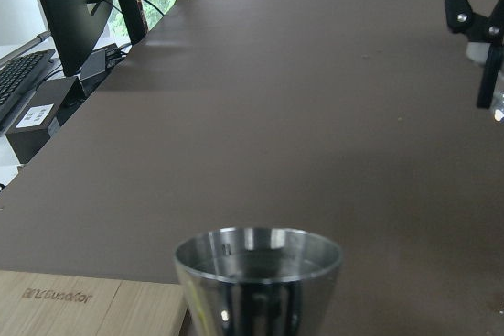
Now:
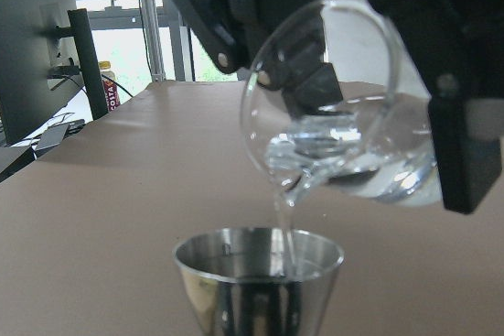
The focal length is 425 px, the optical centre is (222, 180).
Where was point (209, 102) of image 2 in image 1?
[247, 13]
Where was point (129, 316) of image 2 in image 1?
[247, 224]
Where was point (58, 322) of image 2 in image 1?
[186, 234]
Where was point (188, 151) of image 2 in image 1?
[244, 67]
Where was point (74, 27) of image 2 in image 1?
out of view
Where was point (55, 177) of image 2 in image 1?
[122, 105]
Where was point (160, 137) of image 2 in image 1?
[210, 56]
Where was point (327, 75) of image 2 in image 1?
out of view
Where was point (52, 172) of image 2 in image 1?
[117, 100]
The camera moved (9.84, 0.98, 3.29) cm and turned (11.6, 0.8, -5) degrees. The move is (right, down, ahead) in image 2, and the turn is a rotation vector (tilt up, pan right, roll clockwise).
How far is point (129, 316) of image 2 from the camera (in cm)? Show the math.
Match in image 1: (247, 224)
Lens distortion: small
Without the rotation = (247, 224) rotated by (-11.6, -0.8, 5) degrees = (234, 316)
Parallax in x = 234 - 129 = 105 px
Pixels from centre = 234 - 222 = 12 px
Depth = (focal length · move right - pixels from centre · move ahead) / parallax = (425 · 9.84 - 12 · 3.29) / 105 = (4182 - 39.48) / 105 = 4142.52 / 105 = 39.5 cm
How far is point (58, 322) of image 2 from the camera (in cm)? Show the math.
Match in image 1: (186, 234)
Lens distortion: small
Without the rotation = (186, 234) rotated by (-11.6, -0.8, 5) degrees = (169, 321)
Parallax in x = 169 - 58 = 111 px
Pixels from centre = 169 - 222 = -53 px
Depth = (focal length · move right - pixels from centre · move ahead) / parallax = (425 · 9.84 - (-53) · 3.29) / 111 = (4182 - (-174.37)) / 111 = 4356.37 / 111 = 39.2 cm
